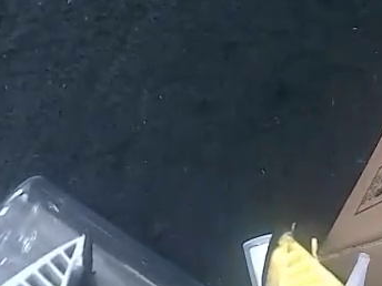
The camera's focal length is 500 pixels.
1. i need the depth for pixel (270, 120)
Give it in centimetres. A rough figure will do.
In camera coordinates, pixel (270, 120) has a depth of 20 centimetres.
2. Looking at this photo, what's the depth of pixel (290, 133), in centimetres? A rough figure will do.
The depth of pixel (290, 133) is 20 centimetres.
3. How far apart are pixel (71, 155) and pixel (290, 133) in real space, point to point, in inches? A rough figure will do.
A straight line from pixel (71, 155) to pixel (290, 133) would be 3 inches long.
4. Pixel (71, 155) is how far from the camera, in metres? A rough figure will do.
Relative to the camera, pixel (71, 155) sits at a depth of 0.18 metres.
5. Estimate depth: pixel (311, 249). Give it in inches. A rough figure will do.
The estimated depth of pixel (311, 249) from the camera is 7 inches.
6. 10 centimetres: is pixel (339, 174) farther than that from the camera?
yes
